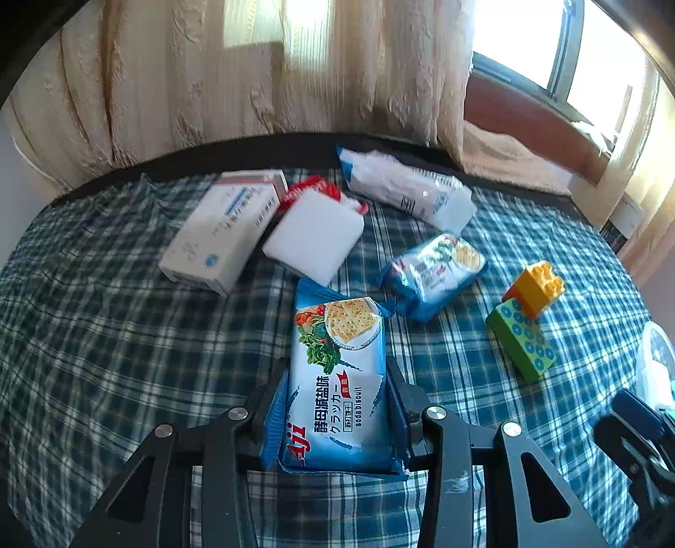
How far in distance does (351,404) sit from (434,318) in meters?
0.098

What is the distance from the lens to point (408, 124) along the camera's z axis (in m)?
0.267

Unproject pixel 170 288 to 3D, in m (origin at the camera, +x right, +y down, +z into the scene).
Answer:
(-0.126, -0.006, 0.165)

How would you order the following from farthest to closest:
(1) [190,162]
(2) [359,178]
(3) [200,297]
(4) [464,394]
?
1. (1) [190,162]
2. (2) [359,178]
3. (3) [200,297]
4. (4) [464,394]

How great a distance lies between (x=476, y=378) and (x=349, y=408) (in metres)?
0.096

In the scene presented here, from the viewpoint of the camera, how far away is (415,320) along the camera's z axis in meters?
0.166

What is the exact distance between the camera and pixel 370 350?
11.1 centimetres

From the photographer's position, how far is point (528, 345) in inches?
5.65

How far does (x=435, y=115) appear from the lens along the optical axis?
244 millimetres

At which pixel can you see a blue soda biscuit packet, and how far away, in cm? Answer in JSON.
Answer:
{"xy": [338, 371], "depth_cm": 10.5}

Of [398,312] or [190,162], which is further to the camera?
[190,162]

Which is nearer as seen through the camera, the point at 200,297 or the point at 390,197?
the point at 200,297

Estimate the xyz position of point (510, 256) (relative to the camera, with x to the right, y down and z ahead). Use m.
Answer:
(0.173, -0.040, 0.219)

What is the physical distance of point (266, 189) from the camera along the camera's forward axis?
173 millimetres

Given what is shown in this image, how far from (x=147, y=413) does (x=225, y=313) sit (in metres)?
0.084

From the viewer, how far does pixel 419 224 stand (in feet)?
0.755

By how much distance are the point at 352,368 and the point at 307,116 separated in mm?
350

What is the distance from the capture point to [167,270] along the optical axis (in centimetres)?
15.5
